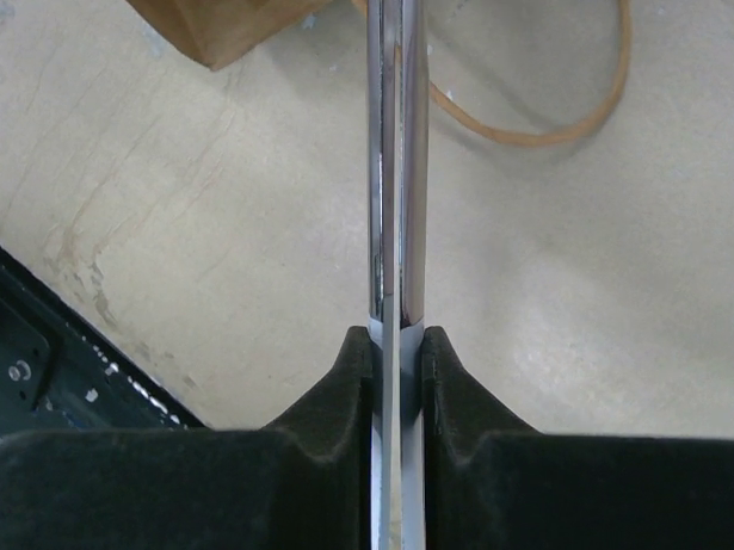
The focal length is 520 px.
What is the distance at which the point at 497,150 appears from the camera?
20.6cm

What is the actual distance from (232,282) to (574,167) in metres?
0.179

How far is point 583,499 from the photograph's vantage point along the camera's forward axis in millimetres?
31

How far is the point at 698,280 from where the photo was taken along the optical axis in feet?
0.609

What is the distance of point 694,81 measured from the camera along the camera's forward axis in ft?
0.563

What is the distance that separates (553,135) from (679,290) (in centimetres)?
7.7

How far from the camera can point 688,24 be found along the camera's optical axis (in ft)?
0.553

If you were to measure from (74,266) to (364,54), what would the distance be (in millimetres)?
225

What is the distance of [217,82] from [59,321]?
19.4 centimetres

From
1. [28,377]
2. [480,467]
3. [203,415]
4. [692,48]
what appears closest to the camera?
[480,467]

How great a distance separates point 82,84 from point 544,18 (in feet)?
0.788

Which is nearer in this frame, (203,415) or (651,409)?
(651,409)

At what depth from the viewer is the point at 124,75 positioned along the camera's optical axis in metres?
0.274

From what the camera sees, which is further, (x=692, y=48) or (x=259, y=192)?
(x=259, y=192)

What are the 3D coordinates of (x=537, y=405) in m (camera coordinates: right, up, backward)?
(0.076, -0.058, -0.224)

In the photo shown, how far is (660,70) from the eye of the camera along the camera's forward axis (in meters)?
0.175

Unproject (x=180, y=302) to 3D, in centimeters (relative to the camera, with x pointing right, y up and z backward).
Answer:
(-10.4, -1.6, -29.8)

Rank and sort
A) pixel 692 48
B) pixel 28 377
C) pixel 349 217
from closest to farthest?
pixel 692 48 < pixel 349 217 < pixel 28 377

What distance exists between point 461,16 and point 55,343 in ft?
1.016

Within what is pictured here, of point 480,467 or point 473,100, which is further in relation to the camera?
point 473,100

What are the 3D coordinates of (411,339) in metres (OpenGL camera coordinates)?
(0.011, -0.016, -0.124)

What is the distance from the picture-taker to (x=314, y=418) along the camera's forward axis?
0.083 metres

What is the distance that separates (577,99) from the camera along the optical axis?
0.620 feet
